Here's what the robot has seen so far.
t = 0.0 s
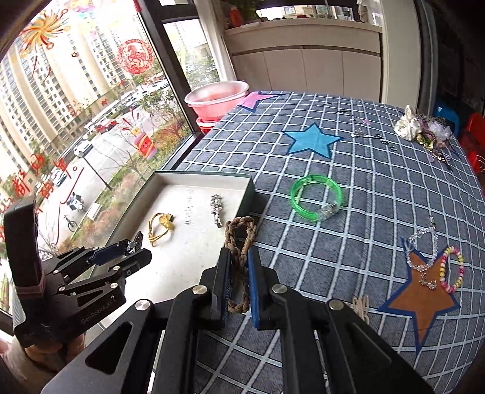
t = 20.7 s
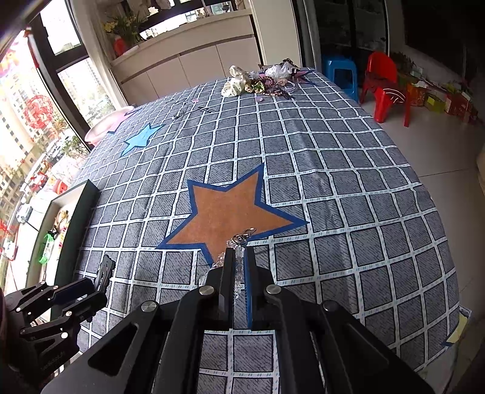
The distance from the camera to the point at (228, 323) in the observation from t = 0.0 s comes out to 18.3 cm.
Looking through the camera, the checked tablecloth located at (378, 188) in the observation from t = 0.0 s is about 23.1 cm away.
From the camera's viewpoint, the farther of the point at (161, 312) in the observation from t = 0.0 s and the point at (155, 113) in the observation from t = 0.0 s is the point at (155, 113) in the observation from t = 0.0 s.
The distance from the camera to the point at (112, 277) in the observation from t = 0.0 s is 13.0 cm.
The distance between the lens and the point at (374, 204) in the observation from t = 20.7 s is 16.8 cm.
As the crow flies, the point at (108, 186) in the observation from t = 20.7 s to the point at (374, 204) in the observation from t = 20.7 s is 43.5 cm.
